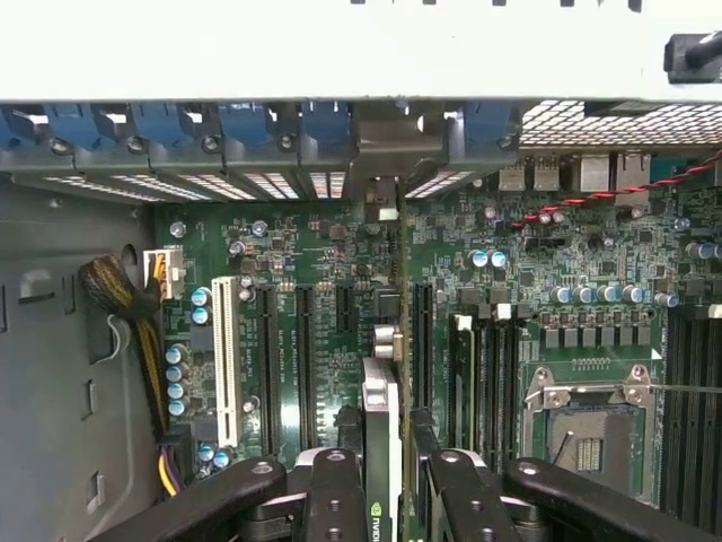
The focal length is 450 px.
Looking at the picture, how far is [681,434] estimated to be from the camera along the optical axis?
0.25 m

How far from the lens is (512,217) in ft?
0.79

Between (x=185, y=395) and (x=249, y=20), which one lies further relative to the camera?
(x=185, y=395)

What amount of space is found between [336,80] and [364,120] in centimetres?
3.7

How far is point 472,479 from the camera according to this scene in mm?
95

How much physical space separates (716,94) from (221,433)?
23.2cm

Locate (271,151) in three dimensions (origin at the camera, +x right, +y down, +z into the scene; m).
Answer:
(-0.025, -0.035, 0.124)

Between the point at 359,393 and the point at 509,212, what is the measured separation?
12.7 cm

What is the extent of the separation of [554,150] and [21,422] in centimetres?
23.4

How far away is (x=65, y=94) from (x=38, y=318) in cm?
10.0

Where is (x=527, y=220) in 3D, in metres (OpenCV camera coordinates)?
(0.082, -0.027, 0.216)

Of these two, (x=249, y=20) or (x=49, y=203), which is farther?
(x=49, y=203)

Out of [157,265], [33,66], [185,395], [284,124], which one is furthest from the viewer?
[185,395]

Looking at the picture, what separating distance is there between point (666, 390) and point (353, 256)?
0.19 m

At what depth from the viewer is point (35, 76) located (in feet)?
0.26

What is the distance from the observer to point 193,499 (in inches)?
3.50

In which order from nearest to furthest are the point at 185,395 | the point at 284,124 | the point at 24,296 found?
1. the point at 284,124
2. the point at 24,296
3. the point at 185,395

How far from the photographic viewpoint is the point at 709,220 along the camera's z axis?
0.808 feet

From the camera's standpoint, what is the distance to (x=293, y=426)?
0.791 feet

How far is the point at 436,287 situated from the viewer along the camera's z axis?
241 mm

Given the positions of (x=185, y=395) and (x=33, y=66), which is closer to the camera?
(x=33, y=66)

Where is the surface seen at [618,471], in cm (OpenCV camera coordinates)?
(14.9, 11.2, 25.2)

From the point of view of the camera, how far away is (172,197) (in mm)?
203
